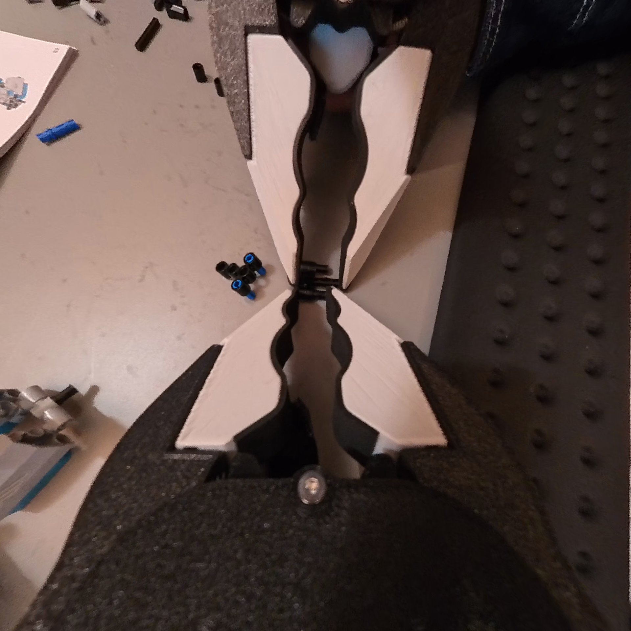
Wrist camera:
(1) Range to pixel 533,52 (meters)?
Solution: 0.183m.
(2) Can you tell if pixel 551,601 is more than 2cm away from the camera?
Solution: Yes.
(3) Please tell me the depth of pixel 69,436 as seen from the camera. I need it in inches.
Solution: 5.1in.
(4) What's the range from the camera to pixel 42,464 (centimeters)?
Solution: 11.2cm.
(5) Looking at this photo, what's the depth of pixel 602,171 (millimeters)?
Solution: 165mm.
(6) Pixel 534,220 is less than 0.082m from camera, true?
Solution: No.
